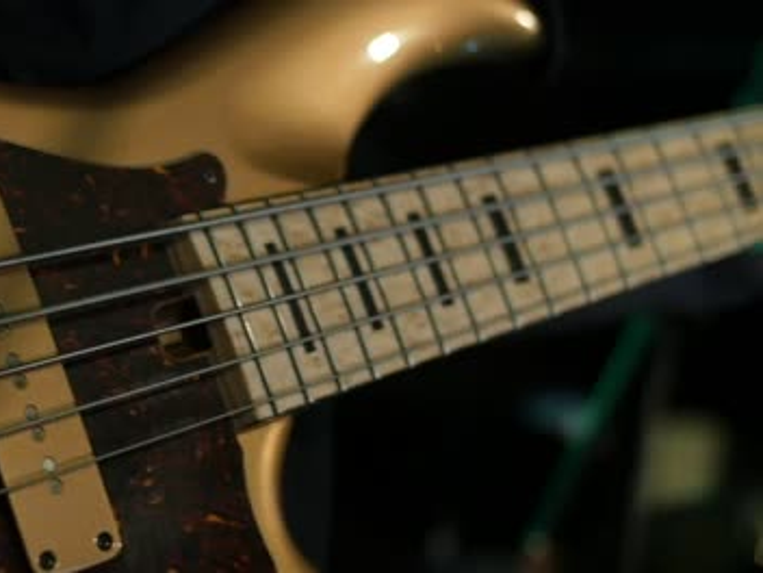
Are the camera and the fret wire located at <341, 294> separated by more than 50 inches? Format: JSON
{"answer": false}

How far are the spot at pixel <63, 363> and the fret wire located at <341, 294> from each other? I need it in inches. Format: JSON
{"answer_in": 5.1}

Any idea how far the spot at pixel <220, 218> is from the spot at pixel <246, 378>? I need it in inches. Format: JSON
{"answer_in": 2.5}

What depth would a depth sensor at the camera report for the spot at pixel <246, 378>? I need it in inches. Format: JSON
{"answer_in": 24.4}

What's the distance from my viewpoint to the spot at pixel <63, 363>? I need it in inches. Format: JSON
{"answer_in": 23.0}

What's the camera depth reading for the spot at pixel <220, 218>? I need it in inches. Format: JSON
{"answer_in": 24.9}

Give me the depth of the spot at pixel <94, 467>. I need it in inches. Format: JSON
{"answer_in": 22.8}

